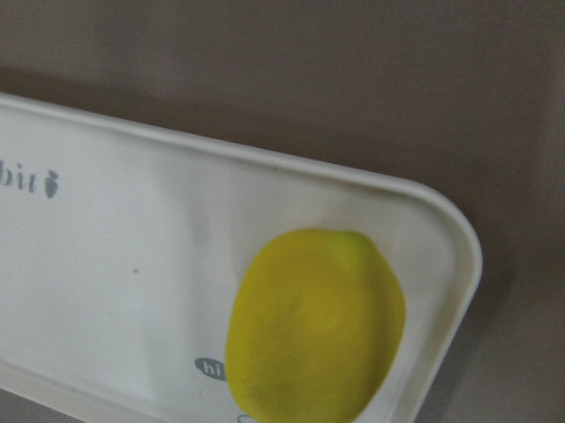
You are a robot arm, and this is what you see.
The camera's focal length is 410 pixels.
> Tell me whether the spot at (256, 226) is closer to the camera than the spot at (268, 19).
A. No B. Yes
A.
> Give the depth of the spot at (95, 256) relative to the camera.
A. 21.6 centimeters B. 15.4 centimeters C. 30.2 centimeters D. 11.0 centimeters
A.
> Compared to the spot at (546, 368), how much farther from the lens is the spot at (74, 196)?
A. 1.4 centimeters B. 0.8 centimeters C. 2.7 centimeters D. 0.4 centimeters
C.
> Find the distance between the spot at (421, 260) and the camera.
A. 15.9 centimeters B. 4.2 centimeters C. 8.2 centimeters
A.
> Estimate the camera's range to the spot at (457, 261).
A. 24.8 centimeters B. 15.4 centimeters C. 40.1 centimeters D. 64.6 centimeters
B.
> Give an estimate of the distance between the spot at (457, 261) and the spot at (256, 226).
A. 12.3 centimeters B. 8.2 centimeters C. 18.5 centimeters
B.
